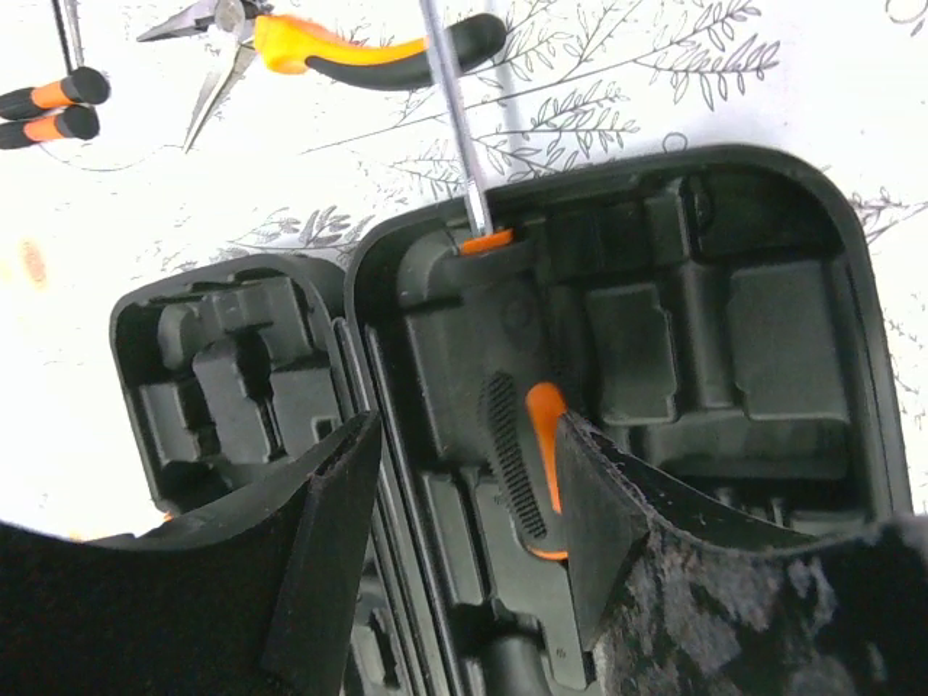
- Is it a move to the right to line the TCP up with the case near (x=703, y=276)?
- Yes
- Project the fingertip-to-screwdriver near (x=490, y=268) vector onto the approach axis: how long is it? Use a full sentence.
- Only counting the approach direction, the screwdriver near (x=490, y=268) is forward of the fingertip plane by 1.2 inches.
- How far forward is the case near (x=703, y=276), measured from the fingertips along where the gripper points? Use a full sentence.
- Projected onto the approach axis, the distance from the fingertips to the case near (x=703, y=276) comes to 1.0 inches.
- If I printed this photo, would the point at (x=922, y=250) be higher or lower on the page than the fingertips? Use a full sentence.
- In the photo, the point at (x=922, y=250) appears higher than the fingertips.
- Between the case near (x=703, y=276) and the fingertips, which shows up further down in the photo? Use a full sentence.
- The fingertips are further down in the photo.
